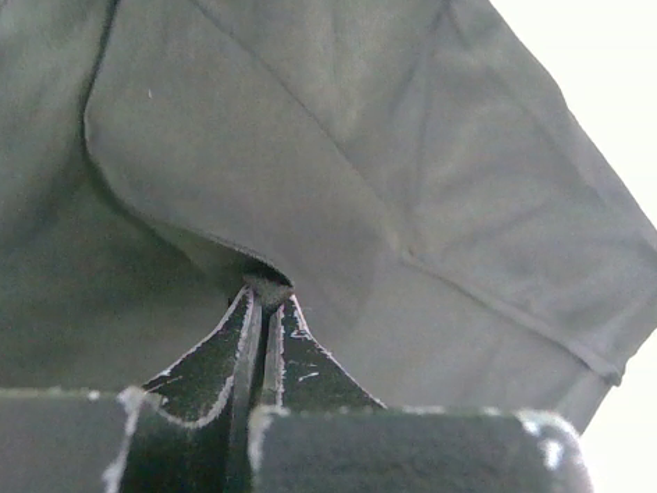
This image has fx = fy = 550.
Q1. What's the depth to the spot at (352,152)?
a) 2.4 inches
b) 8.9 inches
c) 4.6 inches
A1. b

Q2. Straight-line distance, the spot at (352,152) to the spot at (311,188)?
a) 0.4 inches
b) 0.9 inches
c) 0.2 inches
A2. b

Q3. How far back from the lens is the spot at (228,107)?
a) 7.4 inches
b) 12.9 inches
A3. a

